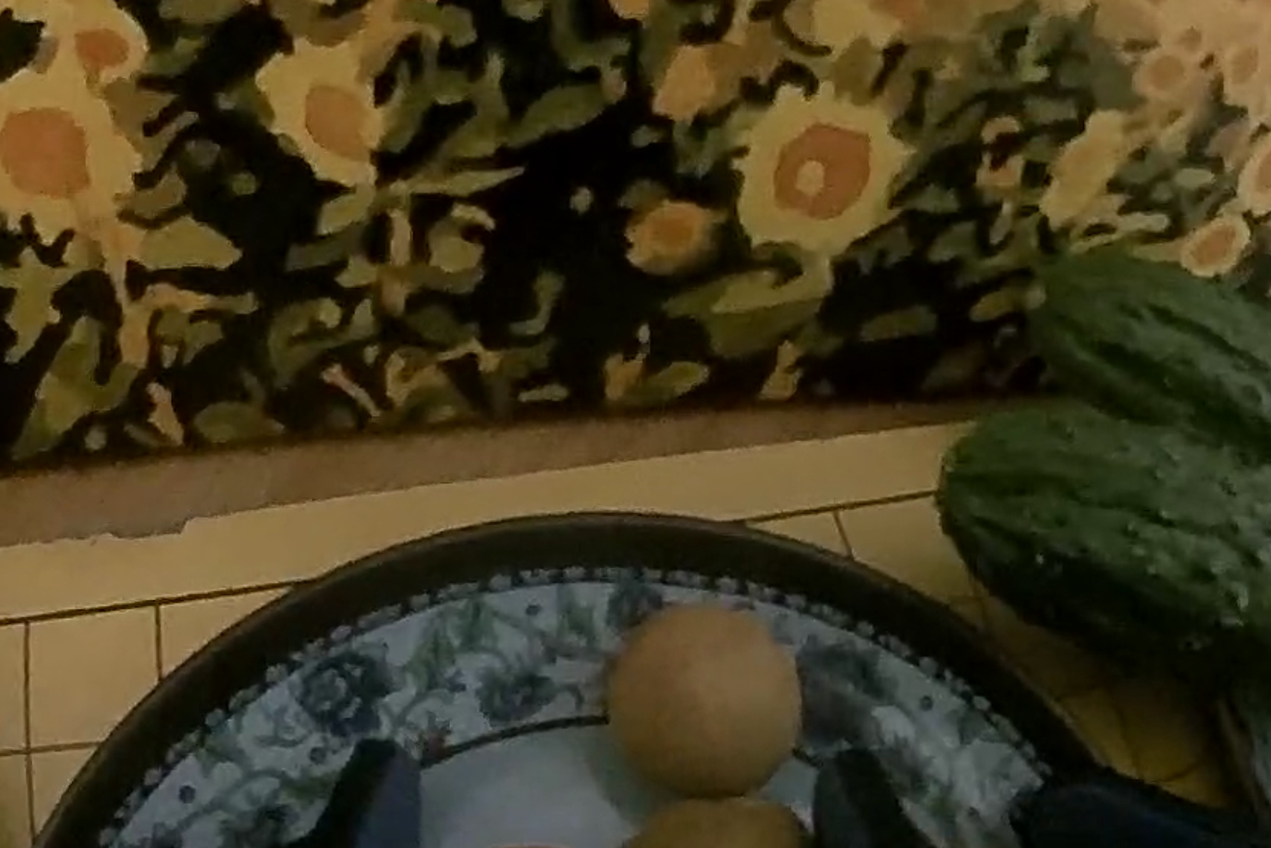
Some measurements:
Look at the brown fruit at [704, 694]: is the blue-patterned plate at [465, 645] to its left or its right in the photo?
a) right
b) left
b
From this view, does the brown fruit at [704, 694] appear narrower than 58 mm?
a) No
b) Yes
b
